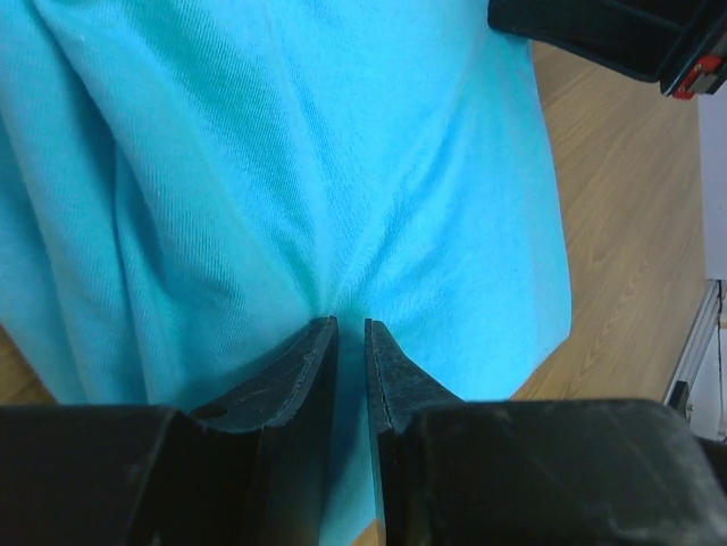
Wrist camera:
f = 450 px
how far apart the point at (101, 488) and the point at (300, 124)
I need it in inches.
About 4.6 in, straight-line.
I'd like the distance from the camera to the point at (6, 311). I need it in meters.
Somewhere near 0.099 m.
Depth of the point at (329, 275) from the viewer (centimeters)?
Close to 14.3 cm.
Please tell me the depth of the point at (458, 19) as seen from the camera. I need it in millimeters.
Somewhere near 190 mm.
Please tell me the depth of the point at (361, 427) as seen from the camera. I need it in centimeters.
Approximately 14.9 cm.
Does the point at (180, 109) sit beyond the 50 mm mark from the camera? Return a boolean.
true
